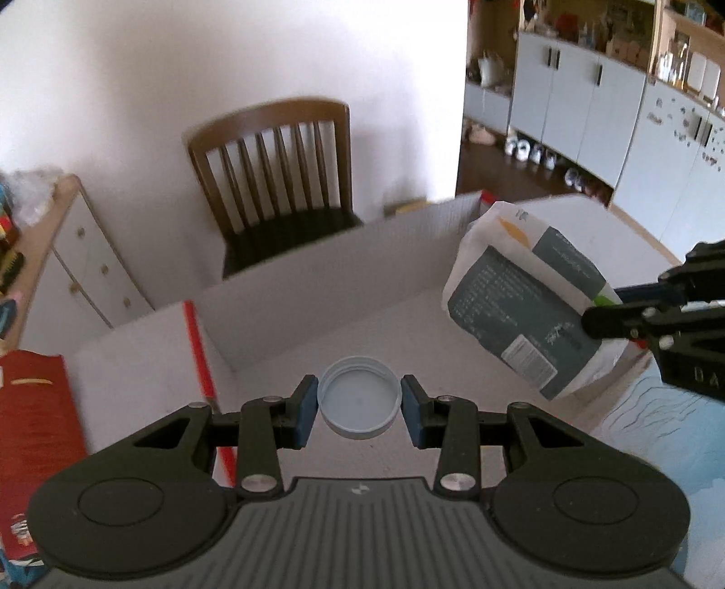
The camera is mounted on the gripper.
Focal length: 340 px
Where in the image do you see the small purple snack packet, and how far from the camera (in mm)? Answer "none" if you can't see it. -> none
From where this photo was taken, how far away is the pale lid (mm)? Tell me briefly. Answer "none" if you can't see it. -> Close to 141 mm.
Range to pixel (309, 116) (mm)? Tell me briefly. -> I'd estimate 830 mm.
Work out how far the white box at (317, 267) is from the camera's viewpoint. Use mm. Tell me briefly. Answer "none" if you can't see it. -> Roughly 266 mm.
